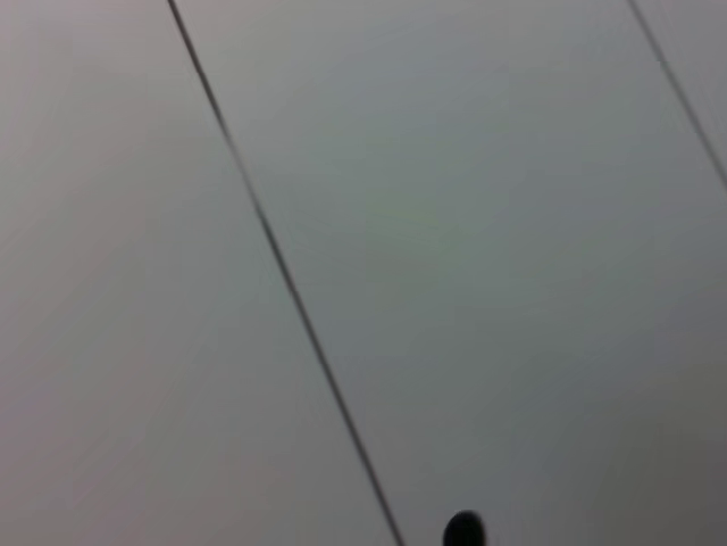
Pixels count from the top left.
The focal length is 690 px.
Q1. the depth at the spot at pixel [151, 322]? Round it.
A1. ~52 centimeters

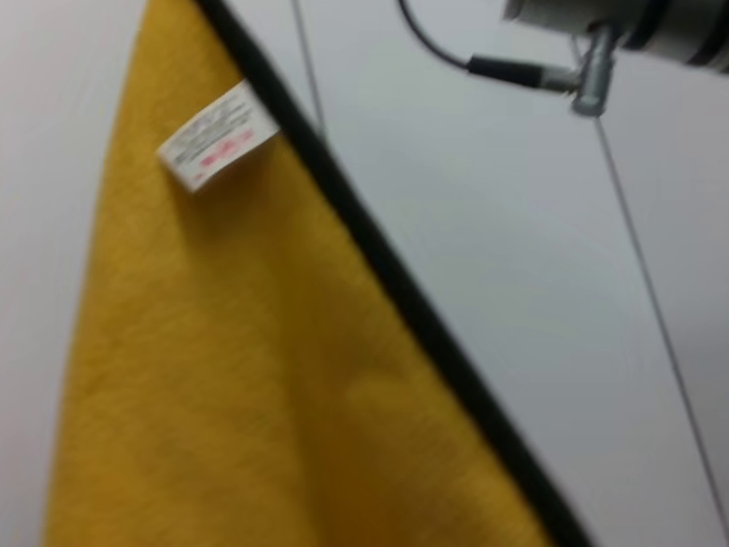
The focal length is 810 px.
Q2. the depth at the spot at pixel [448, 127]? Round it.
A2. ~69 centimeters

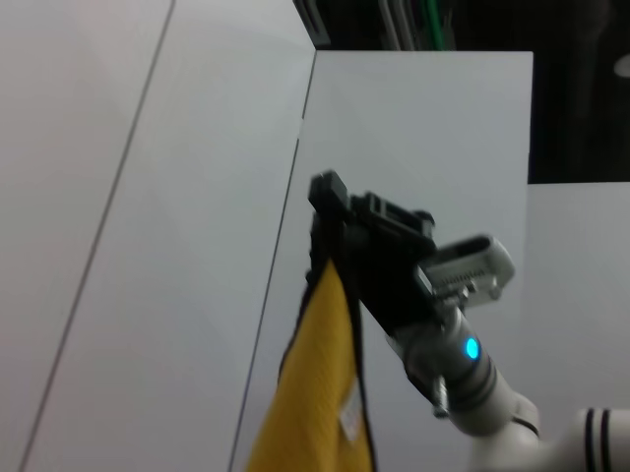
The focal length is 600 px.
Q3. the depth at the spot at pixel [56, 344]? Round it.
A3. ~54 centimeters

